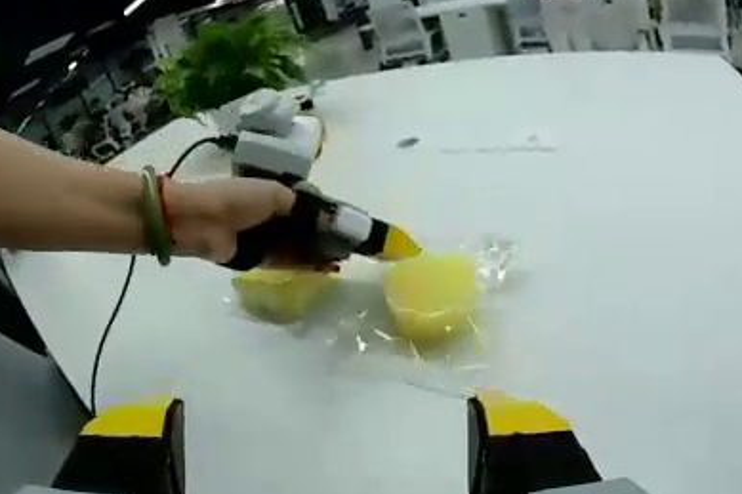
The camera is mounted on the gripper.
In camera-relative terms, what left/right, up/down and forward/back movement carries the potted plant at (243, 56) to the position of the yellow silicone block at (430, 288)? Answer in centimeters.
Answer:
right 26.9; down 43.6; back 53.9
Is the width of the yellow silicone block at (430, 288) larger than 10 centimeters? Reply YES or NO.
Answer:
NO
